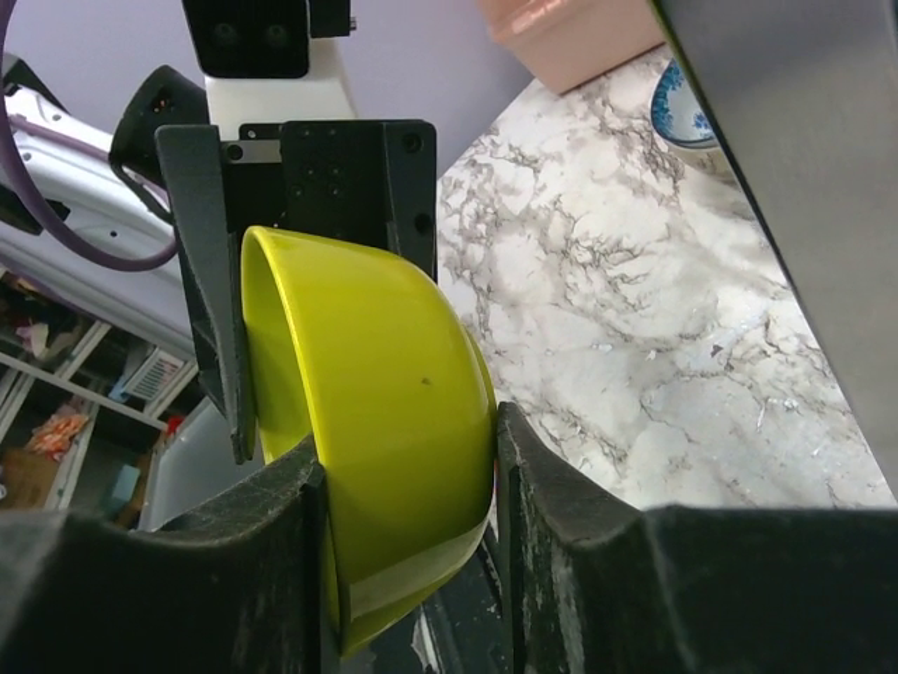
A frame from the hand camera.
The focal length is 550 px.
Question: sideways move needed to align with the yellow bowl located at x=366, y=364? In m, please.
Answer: 0.012 m to the left.

